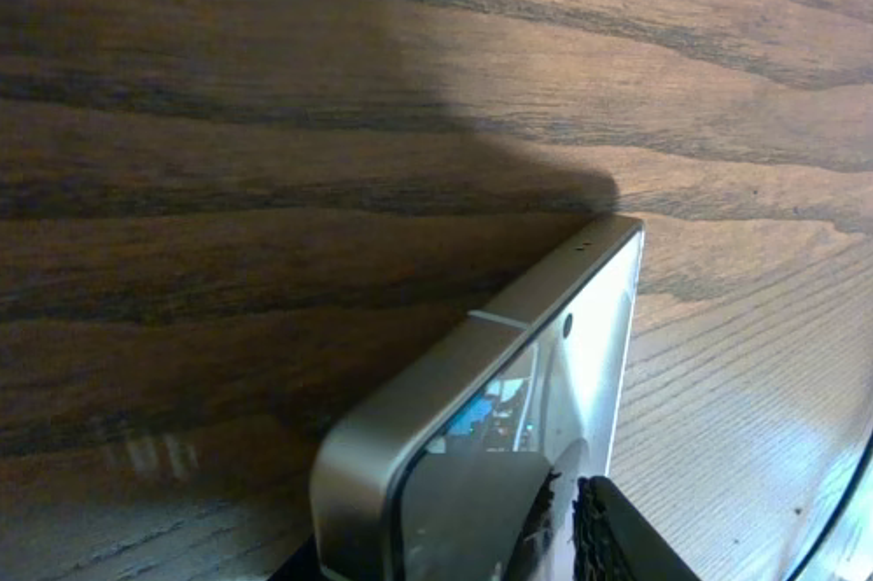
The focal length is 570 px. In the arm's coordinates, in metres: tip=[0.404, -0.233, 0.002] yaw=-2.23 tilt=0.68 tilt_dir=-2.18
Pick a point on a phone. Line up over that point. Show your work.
Phone: pixel (453, 464)
Where the gripper would land: (470, 511)
Gap right in the picture ≈ -0.014 m
Gap up in the picture ≈ 0.027 m
Picture right, in the arm's axes = (cos(yaw), sin(yaw)) = (cos(-2.23), sin(-2.23)) = (-0.612, -0.790)
Picture up, in the arm's axes = (-sin(yaw), cos(yaw)) = (0.790, -0.612)
Move = gap right · picture right + gap up · picture up = -0.014 · (-0.612, -0.790) + 0.027 · (0.790, -0.612) = (0.030, -0.005) m
Goal = tip + move = (0.404, -0.233) + (0.030, -0.005) = (0.434, -0.238) m
Length of the move = √(0.030² + (-0.005)²) = 0.030 m
Lined up to begin with (within 0.02 m)? 0.030 ≥ 0.02, so no
